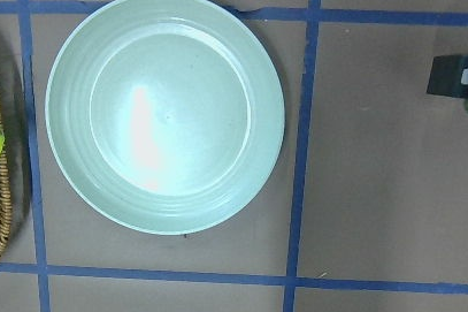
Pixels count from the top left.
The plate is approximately 0.196 m in width.
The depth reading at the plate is 0.455 m.
